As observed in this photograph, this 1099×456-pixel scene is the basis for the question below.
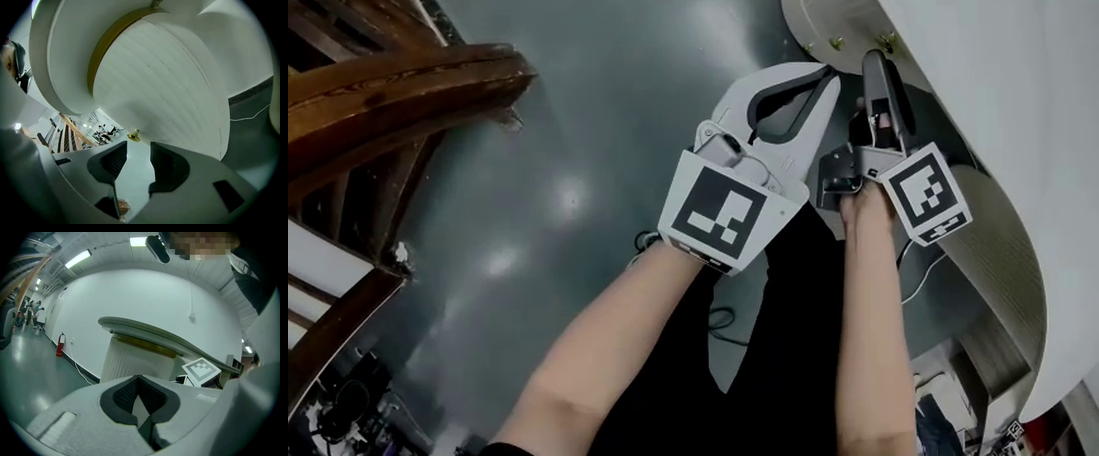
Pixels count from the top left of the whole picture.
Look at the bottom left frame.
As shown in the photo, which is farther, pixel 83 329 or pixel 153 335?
pixel 83 329

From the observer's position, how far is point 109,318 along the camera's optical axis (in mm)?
158

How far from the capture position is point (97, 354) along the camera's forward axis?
0.819 meters

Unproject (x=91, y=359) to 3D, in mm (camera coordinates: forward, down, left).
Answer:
(825, 243, 704)

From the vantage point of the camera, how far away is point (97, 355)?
0.819 m

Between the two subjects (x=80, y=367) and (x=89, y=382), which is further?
(x=80, y=367)

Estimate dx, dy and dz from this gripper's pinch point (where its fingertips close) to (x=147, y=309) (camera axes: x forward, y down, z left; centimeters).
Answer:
(69.9, -48.5, -10.0)

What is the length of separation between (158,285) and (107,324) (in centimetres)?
115.4

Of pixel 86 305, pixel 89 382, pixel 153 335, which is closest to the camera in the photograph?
pixel 153 335

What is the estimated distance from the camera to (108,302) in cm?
87.8

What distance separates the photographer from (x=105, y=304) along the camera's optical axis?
878 mm

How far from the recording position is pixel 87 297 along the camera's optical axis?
950mm

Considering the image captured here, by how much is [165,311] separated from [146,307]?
10.04 inches

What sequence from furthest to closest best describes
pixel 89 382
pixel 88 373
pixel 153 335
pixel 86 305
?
pixel 86 305
pixel 88 373
pixel 89 382
pixel 153 335

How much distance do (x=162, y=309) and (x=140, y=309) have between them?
0.969 ft

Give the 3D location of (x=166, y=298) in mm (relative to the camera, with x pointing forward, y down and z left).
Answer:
(802, -634, -386)

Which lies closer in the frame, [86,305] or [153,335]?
[153,335]

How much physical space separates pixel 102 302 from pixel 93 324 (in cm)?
39.7

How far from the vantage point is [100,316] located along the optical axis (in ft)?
2.816

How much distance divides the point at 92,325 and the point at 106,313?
0.916 ft

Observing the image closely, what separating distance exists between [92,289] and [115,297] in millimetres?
714

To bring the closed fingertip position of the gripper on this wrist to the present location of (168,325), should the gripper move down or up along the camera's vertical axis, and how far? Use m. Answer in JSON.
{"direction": "up", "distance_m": 0.267}

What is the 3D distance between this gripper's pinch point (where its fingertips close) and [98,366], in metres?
0.945

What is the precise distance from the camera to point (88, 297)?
0.944 metres

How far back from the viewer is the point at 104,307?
87.3 cm

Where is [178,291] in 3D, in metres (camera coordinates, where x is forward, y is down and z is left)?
(0.797, -0.814, -0.622)

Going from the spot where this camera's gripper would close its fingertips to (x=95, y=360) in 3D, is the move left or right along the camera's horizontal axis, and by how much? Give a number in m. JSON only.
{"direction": "left", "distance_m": 0.635}
